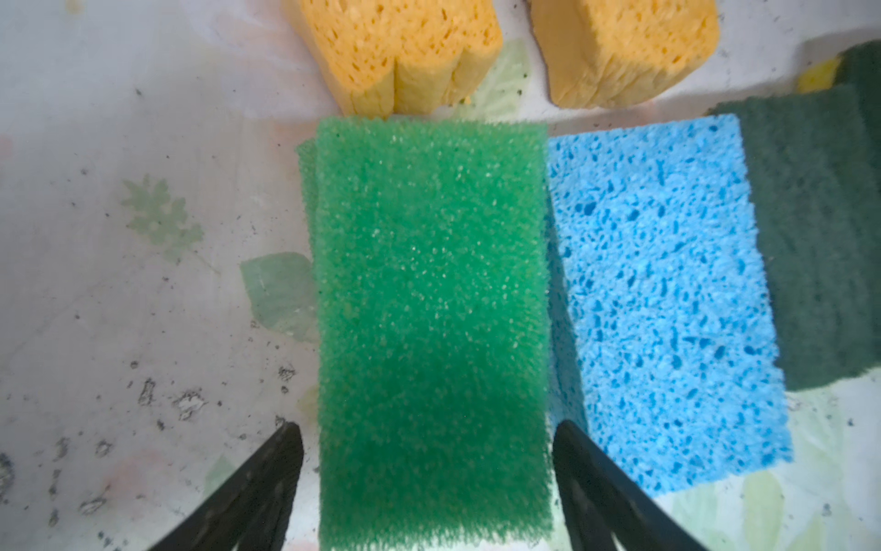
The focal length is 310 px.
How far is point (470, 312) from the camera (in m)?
0.089
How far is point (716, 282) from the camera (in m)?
0.110
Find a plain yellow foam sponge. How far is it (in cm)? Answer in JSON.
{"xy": [619, 48], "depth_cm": 10.8}
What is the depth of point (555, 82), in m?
0.131
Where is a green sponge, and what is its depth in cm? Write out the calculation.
Pixel: (426, 199)
Opposite edges: (320, 334), (548, 331)
Size in the image = sqrt((548 - 320)^2 + (334 - 331)^2) = 228 px
Real size ≈ 6.6 cm
Distance = focal length * real size / size in the image = 310 * 6.6 / 228 = 9.0 cm
